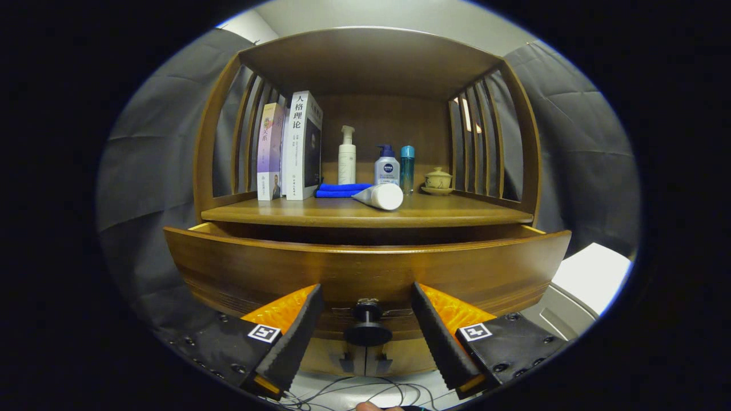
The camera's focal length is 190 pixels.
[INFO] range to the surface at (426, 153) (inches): 21.0
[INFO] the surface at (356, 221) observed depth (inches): 8.3
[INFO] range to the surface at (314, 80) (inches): 14.7
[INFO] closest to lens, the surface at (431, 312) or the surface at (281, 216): surface at (431, 312)
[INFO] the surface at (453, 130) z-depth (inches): 19.2
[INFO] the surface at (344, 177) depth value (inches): 17.0
